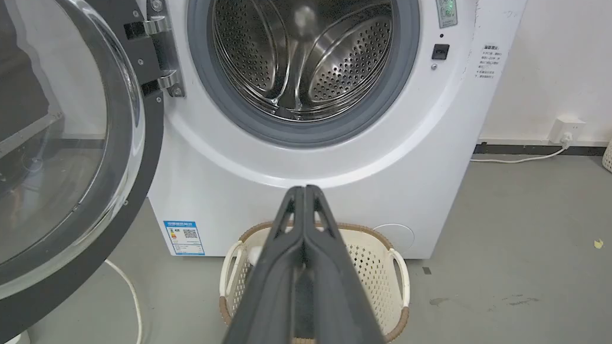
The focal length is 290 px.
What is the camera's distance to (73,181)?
346 millimetres

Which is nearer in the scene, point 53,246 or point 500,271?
point 53,246

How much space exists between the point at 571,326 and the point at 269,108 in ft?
2.474

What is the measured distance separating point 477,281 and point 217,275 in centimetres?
59.9

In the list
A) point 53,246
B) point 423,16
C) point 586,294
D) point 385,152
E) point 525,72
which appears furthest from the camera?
point 525,72

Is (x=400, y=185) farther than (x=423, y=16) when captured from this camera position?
Yes

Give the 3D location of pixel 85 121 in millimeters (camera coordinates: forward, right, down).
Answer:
(339, -262, -60)

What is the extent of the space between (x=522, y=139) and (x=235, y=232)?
1110mm

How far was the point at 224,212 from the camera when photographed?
585 mm

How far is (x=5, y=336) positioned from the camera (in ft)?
0.940

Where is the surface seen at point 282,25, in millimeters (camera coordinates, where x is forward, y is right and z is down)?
(739, -62, -375)

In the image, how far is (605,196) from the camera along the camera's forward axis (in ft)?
2.926

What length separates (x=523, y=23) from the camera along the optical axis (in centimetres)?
85.2

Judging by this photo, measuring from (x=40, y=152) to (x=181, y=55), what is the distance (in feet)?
0.737

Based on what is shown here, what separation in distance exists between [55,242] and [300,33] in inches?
26.33

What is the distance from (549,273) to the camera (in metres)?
0.659

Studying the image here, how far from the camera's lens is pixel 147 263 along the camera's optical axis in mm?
685

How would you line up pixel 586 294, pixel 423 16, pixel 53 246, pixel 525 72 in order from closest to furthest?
pixel 53 246, pixel 423 16, pixel 586 294, pixel 525 72

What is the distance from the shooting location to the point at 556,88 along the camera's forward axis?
0.963 metres

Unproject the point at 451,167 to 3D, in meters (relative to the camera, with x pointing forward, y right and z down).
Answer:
(0.514, 0.261, -0.007)

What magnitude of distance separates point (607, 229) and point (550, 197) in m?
0.167

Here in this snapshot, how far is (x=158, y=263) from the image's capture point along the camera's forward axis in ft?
2.243

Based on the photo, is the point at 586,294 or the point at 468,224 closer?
the point at 586,294
